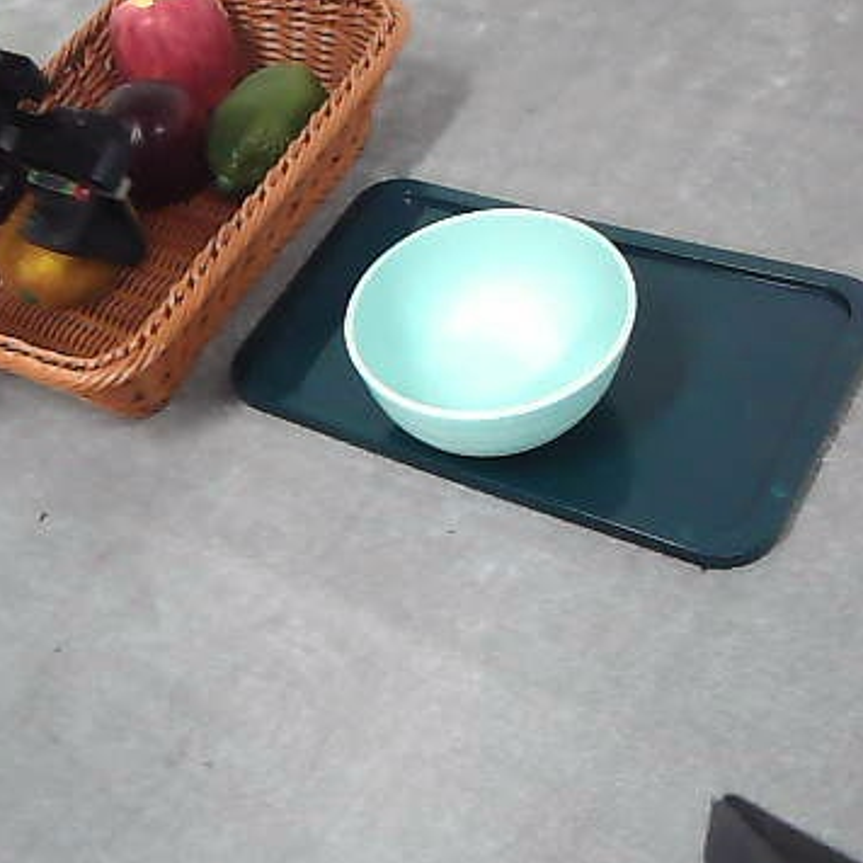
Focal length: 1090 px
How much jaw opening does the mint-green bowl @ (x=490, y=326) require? around 4.7 inches
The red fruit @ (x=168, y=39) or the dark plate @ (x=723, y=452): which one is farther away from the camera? the red fruit
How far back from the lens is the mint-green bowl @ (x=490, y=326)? around 20.0 inches
